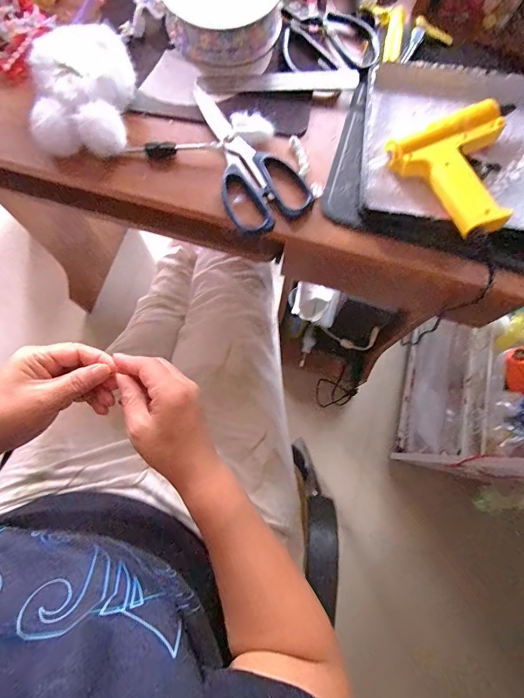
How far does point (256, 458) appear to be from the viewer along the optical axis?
0.43 metres

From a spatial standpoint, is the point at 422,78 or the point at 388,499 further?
the point at 388,499

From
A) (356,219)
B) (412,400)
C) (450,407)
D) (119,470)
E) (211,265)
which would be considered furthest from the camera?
(412,400)

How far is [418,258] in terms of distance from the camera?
13.25 inches

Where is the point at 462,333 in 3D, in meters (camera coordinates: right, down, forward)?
(0.442, -0.034, 0.792)

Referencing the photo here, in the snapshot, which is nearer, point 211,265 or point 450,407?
point 211,265

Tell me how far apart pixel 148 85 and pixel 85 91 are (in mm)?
79

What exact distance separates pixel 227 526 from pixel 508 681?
109.9cm

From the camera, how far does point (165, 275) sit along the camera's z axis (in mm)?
566

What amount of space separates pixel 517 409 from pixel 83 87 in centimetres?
70.8

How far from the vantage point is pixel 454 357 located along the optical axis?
796 mm

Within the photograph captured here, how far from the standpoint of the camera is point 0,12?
0.36 m

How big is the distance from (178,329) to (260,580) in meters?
0.33

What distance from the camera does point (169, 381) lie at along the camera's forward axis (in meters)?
0.29

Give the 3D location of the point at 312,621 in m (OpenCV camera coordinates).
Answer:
(0.040, 0.218, 0.287)

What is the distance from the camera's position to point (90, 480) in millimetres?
420

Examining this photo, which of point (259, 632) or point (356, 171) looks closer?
point (259, 632)

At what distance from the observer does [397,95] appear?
37.4 cm

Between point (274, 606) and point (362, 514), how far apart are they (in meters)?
0.82

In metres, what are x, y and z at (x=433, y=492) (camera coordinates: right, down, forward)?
(0.451, 0.377, 0.943)

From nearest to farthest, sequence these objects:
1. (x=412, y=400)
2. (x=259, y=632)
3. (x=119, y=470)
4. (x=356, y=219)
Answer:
1. (x=259, y=632)
2. (x=356, y=219)
3. (x=119, y=470)
4. (x=412, y=400)

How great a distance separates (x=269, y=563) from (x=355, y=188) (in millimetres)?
348

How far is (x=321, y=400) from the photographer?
0.98 metres
